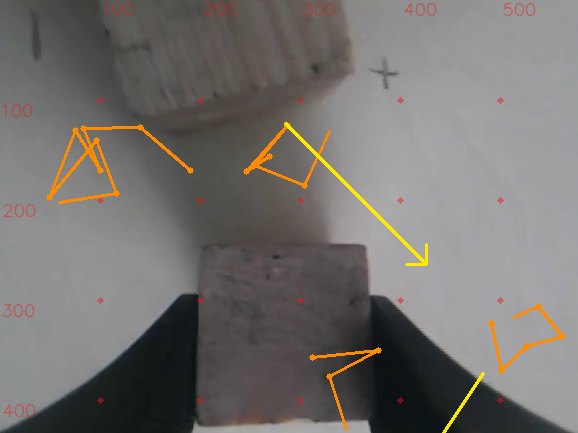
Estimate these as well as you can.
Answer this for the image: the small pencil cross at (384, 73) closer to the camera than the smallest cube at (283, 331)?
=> nope
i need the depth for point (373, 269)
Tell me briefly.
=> Its depth is about 16.1 cm.
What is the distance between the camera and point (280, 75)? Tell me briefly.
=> Roughly 10.3 cm from the viewpoint.
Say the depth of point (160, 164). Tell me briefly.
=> Approximately 14.9 cm.
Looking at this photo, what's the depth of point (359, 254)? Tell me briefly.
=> Close to 10.5 cm.
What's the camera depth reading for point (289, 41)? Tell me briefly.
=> Maybe 10.1 cm.
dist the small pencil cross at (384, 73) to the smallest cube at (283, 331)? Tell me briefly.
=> Close to 9.5 cm.
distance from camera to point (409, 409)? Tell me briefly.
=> 8.2 cm, roughly.
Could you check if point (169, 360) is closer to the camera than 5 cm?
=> nope
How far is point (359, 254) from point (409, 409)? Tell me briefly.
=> About 3.3 cm, straight-line.
